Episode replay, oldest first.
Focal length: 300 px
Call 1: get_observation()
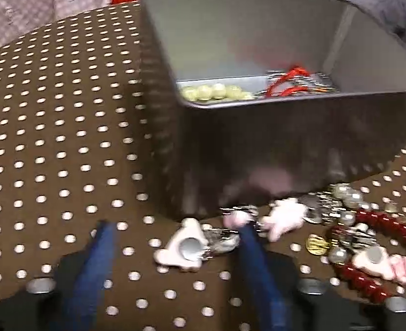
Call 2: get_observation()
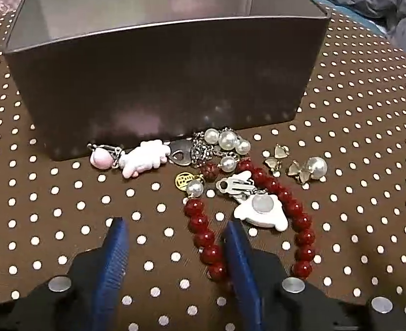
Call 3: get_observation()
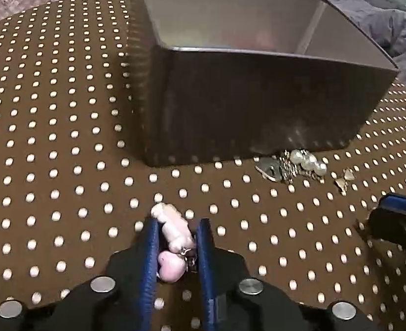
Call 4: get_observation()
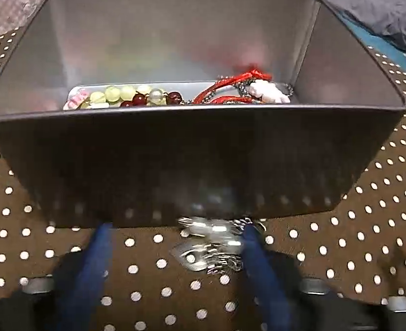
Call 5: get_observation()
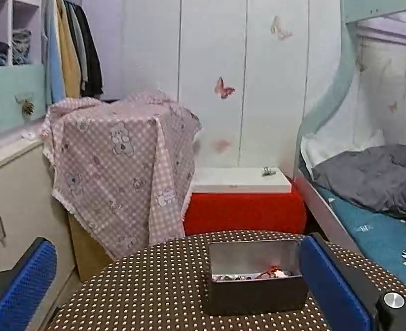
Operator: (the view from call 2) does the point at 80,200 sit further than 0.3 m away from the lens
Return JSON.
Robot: {"value": false}
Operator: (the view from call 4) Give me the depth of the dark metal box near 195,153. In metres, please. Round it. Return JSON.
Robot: {"value_m": 0.09}
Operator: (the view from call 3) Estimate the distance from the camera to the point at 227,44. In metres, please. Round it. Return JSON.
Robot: {"value_m": 0.21}
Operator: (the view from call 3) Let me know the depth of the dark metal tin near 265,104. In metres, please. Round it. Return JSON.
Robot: {"value_m": 0.13}
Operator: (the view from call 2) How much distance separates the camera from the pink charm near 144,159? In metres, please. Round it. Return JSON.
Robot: {"value_m": 0.14}
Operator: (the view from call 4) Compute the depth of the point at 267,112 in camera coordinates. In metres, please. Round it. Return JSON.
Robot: {"value_m": 0.08}
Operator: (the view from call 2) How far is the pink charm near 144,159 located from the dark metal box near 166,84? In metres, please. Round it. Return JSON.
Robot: {"value_m": 0.04}
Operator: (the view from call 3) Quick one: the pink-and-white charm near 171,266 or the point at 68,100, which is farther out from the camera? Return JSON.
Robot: {"value": "point at 68,100"}
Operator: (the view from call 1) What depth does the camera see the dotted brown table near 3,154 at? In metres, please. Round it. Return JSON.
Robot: {"value_m": 0.14}
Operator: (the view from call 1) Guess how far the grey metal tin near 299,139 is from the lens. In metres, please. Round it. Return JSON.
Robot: {"value_m": 0.11}
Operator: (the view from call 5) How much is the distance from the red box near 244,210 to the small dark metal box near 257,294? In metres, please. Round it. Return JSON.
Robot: {"value_m": 1.28}
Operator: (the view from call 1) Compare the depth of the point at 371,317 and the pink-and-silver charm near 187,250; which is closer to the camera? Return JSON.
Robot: {"value": "point at 371,317"}
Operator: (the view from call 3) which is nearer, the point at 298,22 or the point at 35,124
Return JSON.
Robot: {"value": "point at 35,124"}
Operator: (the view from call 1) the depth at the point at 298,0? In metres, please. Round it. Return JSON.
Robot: {"value_m": 0.16}
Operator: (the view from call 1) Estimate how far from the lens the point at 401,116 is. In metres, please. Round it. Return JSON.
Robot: {"value_m": 0.12}
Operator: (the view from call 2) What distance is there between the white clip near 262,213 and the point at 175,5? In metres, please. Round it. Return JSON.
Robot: {"value_m": 0.14}
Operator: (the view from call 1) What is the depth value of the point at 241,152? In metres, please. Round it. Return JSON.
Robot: {"value_m": 0.10}
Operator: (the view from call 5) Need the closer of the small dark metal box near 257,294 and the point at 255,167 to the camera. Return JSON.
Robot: {"value": "small dark metal box near 257,294"}
